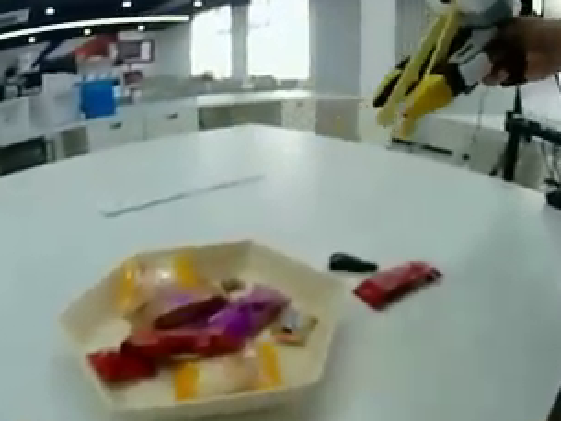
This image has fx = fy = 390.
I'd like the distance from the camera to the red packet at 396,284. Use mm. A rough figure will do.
341 mm, roughly.
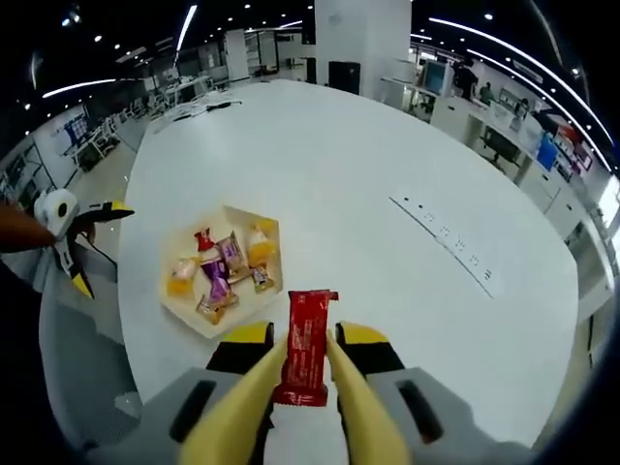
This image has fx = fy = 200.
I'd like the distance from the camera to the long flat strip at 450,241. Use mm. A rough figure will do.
316 mm, roughly.
